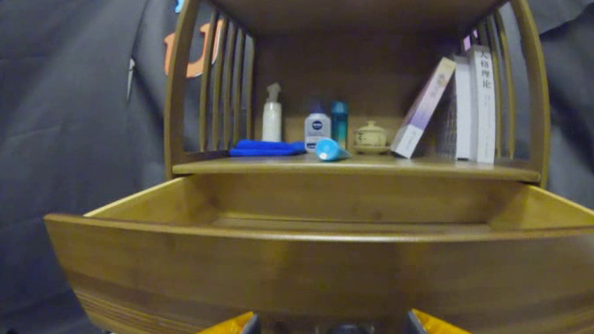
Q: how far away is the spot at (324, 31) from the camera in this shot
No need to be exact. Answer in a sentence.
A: From the viewpoint of this photo, the spot at (324, 31) is 0.66 m away.
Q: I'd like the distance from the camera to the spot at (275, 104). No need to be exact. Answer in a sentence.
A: Looking through the camera, the spot at (275, 104) is about 0.68 m away.
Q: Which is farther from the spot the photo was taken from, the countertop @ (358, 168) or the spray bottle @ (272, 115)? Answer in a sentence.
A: Depth comparison of the countertop @ (358, 168) and the spray bottle @ (272, 115): the farther is the spray bottle.
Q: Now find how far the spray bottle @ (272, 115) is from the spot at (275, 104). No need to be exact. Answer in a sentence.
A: The straight-line distance between the spot at (275, 104) and the spray bottle @ (272, 115) is 0.03 m.
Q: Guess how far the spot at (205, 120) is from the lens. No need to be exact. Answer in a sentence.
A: The camera is separated from the spot at (205, 120) by 0.50 m.
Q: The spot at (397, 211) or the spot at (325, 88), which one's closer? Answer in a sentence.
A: Of the two, the spot at (325, 88) and the spot at (397, 211), the one nearest the camera is the spot at (397, 211).
